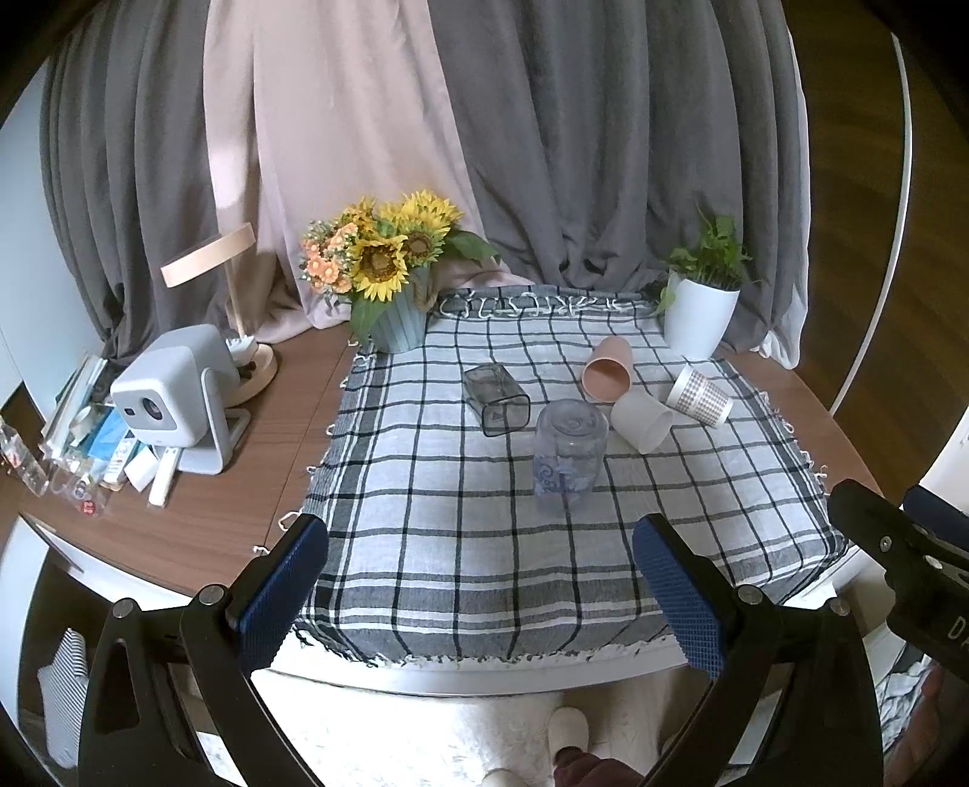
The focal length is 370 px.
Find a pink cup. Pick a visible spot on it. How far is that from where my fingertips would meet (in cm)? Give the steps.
Where the fingertips would meet: pixel (479, 508), depth ≈ 13.1 cm
Pink cup: pixel (607, 375), depth ≈ 52.9 cm
Ahead = object depth - fingertip depth = 52.9 - 13.1 = 39.8 cm
Right of the fingertips ≈ 18.8 cm
Down from the fingertips ≈ -8.8 cm
Total distance = sqrt(ahead^2 + right^2 + down^2) = sqrt(39.8^2 + 18.8^2 + (-8.8)^2) = 44.9 cm
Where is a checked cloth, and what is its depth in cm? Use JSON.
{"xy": [446, 561], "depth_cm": 35.4}
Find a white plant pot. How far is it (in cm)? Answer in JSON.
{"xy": [694, 323], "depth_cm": 56.3}
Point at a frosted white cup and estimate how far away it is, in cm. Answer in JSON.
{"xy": [641, 419], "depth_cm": 42.2}
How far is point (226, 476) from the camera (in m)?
0.44
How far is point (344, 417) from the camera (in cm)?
52.3
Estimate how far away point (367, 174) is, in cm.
55.3
